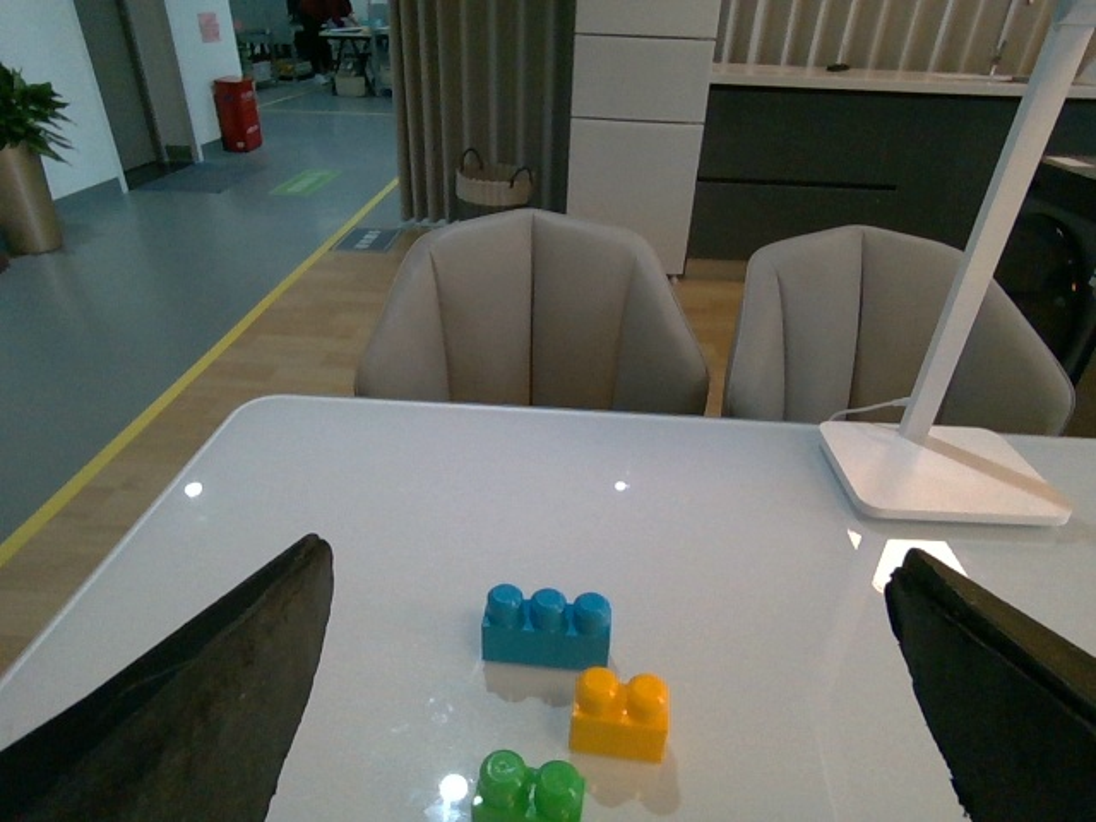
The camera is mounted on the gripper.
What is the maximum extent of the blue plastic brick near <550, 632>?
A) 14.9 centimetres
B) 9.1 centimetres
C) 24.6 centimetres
B
